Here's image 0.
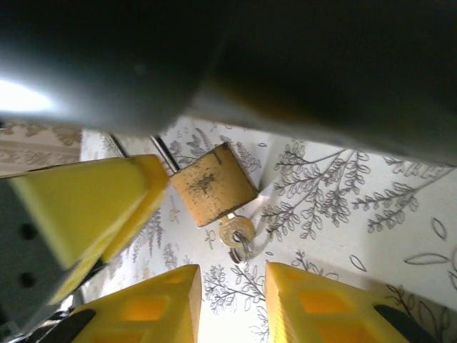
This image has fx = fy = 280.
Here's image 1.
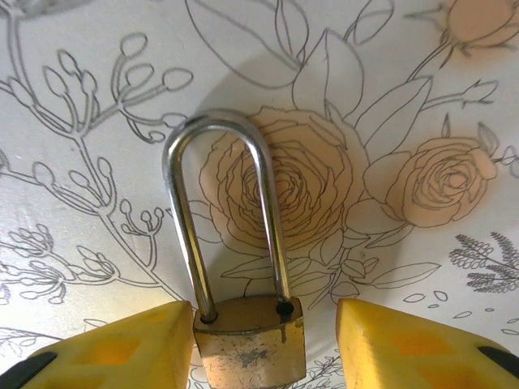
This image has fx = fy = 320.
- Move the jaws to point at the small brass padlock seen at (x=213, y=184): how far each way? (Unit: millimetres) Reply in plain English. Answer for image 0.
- 8 mm left and 20 mm up.
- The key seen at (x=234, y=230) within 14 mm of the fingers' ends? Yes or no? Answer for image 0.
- no
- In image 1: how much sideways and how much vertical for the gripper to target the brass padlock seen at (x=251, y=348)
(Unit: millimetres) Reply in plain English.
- Translate 4 mm left and 2 mm down.
